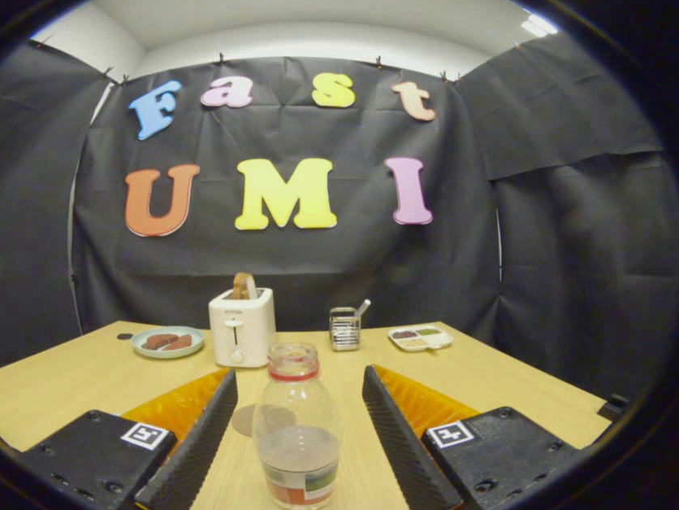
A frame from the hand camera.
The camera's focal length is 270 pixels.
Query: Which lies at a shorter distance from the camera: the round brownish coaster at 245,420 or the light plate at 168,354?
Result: The round brownish coaster
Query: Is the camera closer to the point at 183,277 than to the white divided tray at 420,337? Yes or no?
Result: No
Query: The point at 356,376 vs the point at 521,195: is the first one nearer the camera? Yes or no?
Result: Yes
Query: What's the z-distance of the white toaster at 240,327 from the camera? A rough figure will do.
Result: Roughly 0.46 m
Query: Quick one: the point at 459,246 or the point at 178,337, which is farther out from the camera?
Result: The point at 459,246
